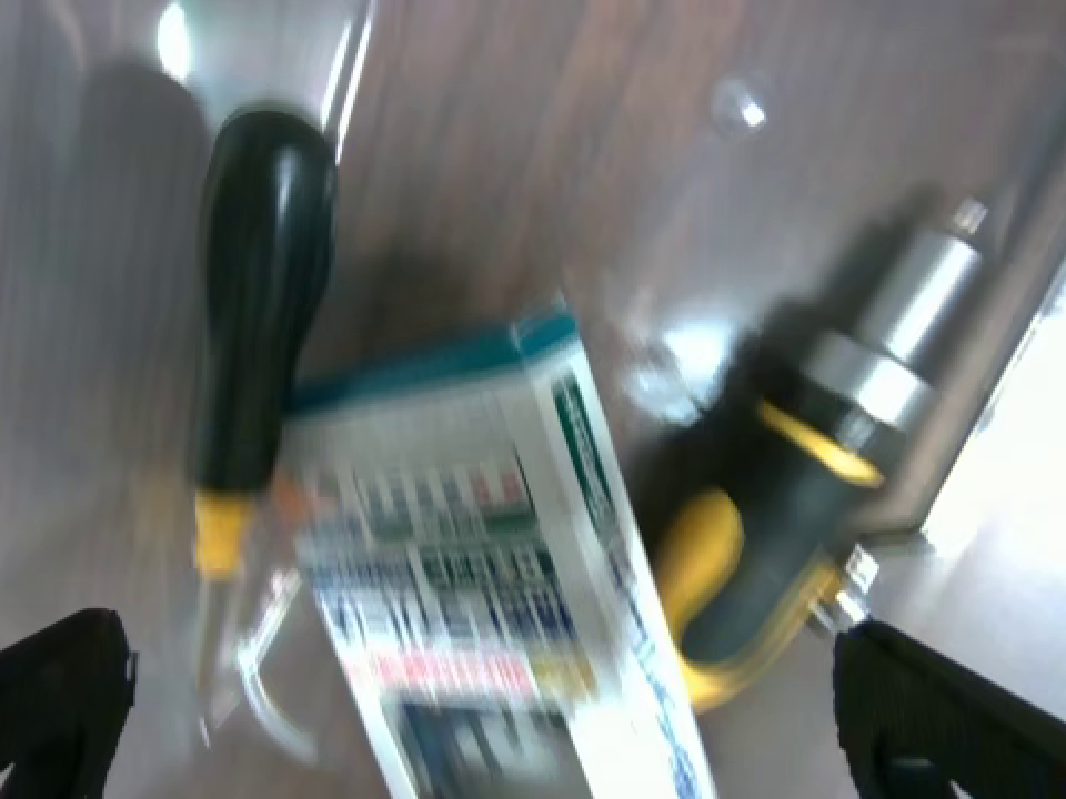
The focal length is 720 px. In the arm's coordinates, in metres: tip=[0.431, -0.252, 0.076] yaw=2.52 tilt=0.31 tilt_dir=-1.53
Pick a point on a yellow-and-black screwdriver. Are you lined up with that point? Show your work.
Yellow-and-black screwdriver: pixel (749, 551)
Where the gripper would land: (516, 554)
Gap right in the picture ≈ 0.043 m
Gap up in the picture ≈ -0.006 m
Picture right, in the arm's axes = (cos(yaw), sin(yaw)) = (cos(2.52), sin(2.52)) = (-0.813, 0.582)
Picture up, in the arm's axes = (-sin(yaw), cos(yaw)) = (-0.582, -0.813)
Move = gap right × picture right + gap up × picture up = 0.043 × (-0.813, 0.582) + (-0.006) × (-0.582, -0.813) = (-0.031, 0.030) m
Target = tip + move = (0.431, -0.252) + (-0.031, 0.030) = (0.400, -0.222) m
Length of the move = √((-0.031)² + 0.030²) = 0.043 m
Lined up (within 0.02 m)? 0.043 ≥ 0.02, so no
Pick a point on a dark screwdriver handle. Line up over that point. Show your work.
Dark screwdriver handle: pixel (269, 189)
Where the gripper would land: (516, 554)
Gap right in the picture ≈ -0.043 m
Gap up in the picture ≈ 0.062 m
Picture right, in the arm's axes = (cos(yaw), sin(yaw)) = (cos(2.52), sin(2.52)) = (-0.813, 0.582)
Picture up, in the arm's axes = (-sin(yaw), cos(yaw)) = (-0.582, -0.813)
Move = gap right × picture right + gap up × picture up = -0.043 × (-0.813, 0.582) + 0.062 × (-0.582, -0.813) = (-0.001, -0.075) m
Target = tip + move = (0.431, -0.252) + (-0.001, -0.075) = (0.430, -0.327) m
Length of the move = √((-0.001)² + (-0.075)²) = 0.075 m
Already lined up (within 0.02 m)? 0.075 ≥ 0.02, so no
